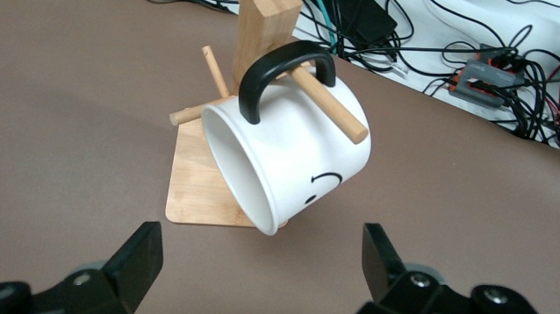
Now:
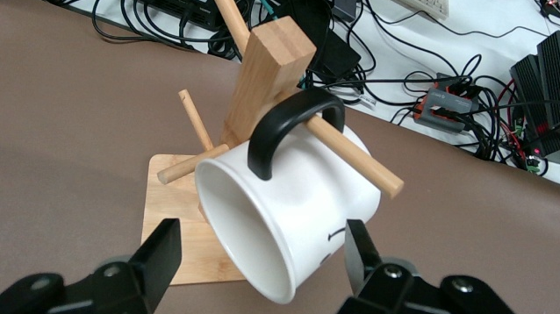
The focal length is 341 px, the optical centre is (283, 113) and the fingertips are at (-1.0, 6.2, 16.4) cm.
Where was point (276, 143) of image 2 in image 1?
[261, 90]
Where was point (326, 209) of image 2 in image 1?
[311, 157]
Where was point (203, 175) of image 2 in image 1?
[207, 120]
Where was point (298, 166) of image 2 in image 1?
[285, 114]
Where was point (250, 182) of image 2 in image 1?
[239, 126]
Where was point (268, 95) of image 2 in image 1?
[259, 46]
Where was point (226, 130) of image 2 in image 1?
[233, 81]
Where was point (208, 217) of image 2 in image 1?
[215, 159]
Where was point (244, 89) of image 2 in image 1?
[242, 41]
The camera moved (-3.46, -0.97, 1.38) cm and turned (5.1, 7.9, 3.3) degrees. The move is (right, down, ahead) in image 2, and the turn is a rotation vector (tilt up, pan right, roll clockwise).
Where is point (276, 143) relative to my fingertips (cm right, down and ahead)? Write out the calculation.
Match in image 1: (261, 90)
Lens distortion: small
Without the rotation = (261, 90) rotated by (-5.1, -7.9, -3.3) degrees = (213, 123)
Shift in x = 213 - 276 = -63 px
Pixels from centre = 213 - 283 = -70 px
Depth = (focal length * move right - pixels from centre * move ahead) / shift = (341 * (-3.46) - (-70) * 1.38) / (-63) = (-1179.86 - (-96.6)) / (-63) = -1083.26 / (-63) = 17.2 cm
Right of the camera = (x - centre x) * depth / focal length = (276 - 283) * 17.2 / 341 = -0.4 cm
Down from the camera = (y - centre y) * depth / focal length = (143 - 113) * 17.2 / 341 = 1.5 cm
From the fingertips = (right, down, depth) - fingertips = (-0.4, 1.5, 17.2) - (-1.0, 6.2, 16.4) = (0.6, -4.7, 0.8) cm
If I closed now, would that point be between the fingertips? no
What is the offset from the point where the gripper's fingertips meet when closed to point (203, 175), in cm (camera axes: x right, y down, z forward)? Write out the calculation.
Match in image 1: (207, 120)
Lens distortion: small
Without the rotation = (207, 120) rotated by (-5.1, -7.9, -3.3) degrees = (157, 157)
Shift in x = 157 - 203 = -46 px
Pixels from centre = 157 - 283 = -126 px
Depth = (focal length * move right - pixels from centre * move ahead) / shift = (341 * (-3.46) - (-126) * 1.38) / (-46) = (-1179.86 - (-173.88)) / (-46) = -1005.98 / (-46) = 21.9 cm
Right of the camera = (x - centre x) * depth / focal length = (203 - 283) * 21.9 / 341 = -5.1 cm
Down from the camera = (y - centre y) * depth / focal length = (175 - 113) * 21.9 / 341 = 4.0 cm
From the fingertips = (right, down, depth) - fingertips = (-5.1, 4.0, 21.9) - (-1.0, 6.2, 16.4) = (-4.1, -2.2, 5.5) cm
If I closed now, would that point be between the fingertips? no
